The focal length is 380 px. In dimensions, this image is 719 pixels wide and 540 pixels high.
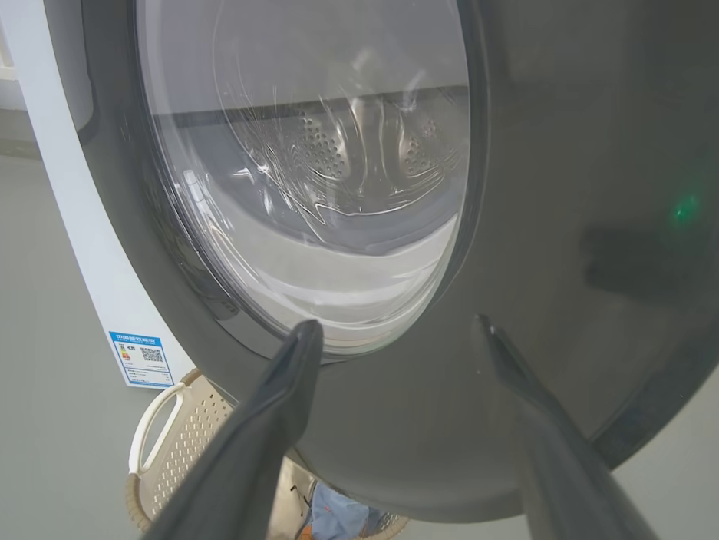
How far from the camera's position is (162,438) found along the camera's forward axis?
43.4 cm

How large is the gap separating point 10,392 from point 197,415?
12.21 inches

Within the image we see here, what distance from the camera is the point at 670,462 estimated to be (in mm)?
567

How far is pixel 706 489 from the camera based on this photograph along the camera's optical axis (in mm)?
529

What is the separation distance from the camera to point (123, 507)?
0.476 meters

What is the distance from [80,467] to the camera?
0.508 meters

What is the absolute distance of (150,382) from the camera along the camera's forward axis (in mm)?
581

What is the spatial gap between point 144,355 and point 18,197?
2.662 ft

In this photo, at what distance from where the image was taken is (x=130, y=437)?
0.546 metres

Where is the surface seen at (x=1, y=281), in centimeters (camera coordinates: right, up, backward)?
(-66.7, -2.1, -77.1)

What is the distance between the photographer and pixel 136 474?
38.4cm

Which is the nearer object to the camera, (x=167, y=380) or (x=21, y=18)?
(x=21, y=18)

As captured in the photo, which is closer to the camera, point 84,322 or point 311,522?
point 311,522

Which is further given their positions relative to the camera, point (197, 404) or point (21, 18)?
point (197, 404)

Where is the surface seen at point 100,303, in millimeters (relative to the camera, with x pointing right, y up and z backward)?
(-314, -40, -500)

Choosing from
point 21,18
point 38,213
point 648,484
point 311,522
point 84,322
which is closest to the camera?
point 21,18

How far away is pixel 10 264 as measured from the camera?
0.813 metres

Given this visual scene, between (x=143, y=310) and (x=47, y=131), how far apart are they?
8.60 inches

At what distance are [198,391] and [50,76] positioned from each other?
35.6 centimetres

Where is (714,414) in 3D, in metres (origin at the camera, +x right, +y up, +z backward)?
(0.691, -0.285, -0.652)

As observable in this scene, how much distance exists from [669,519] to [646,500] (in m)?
0.035

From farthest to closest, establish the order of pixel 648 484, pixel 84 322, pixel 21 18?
pixel 84 322 → pixel 648 484 → pixel 21 18

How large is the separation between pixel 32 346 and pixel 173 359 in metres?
0.286
